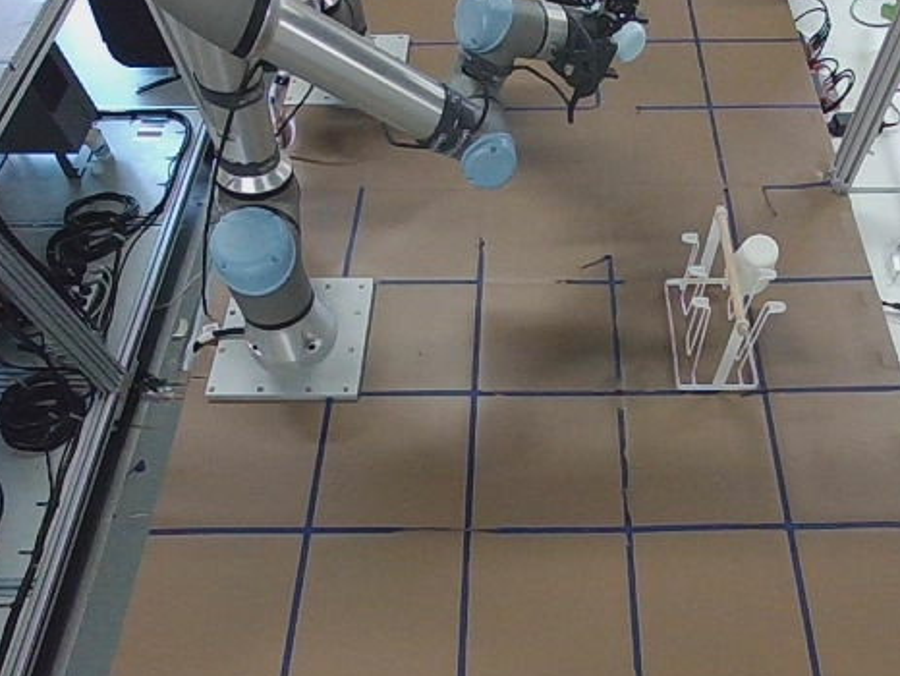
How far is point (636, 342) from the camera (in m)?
1.226
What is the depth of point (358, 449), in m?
1.128
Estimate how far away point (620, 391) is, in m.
1.181
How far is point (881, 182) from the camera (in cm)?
151.2
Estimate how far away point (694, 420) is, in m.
1.150
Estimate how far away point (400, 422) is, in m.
1.153
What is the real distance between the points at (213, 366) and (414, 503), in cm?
43.6
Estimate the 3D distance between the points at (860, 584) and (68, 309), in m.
1.858
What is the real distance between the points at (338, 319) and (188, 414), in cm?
28.6
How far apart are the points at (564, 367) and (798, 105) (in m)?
0.849
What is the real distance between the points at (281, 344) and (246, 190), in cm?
24.0
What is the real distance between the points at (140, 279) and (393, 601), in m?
1.690
